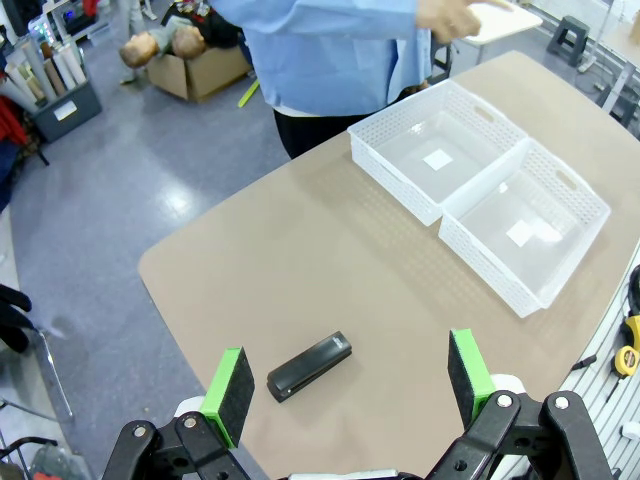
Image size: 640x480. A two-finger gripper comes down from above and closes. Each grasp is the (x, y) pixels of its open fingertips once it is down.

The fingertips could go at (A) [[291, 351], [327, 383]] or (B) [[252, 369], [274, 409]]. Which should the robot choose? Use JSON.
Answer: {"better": "A", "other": "slips"}

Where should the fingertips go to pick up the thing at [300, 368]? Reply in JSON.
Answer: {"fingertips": [[297, 351], [321, 383]]}

